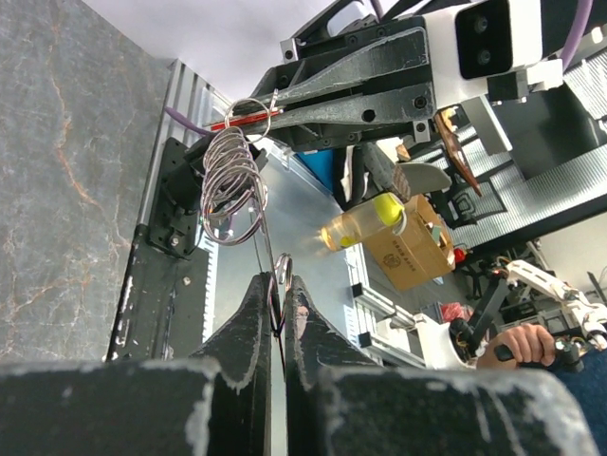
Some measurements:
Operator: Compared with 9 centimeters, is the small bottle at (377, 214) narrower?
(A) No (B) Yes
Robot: B
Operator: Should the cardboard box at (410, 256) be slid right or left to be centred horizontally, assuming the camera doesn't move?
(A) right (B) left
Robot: B
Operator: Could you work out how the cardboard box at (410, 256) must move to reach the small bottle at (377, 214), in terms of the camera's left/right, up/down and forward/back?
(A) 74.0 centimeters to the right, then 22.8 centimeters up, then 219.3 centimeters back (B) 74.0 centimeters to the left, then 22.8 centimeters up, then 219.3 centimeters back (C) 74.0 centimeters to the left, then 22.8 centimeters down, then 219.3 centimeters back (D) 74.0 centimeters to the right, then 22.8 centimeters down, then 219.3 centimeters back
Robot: B
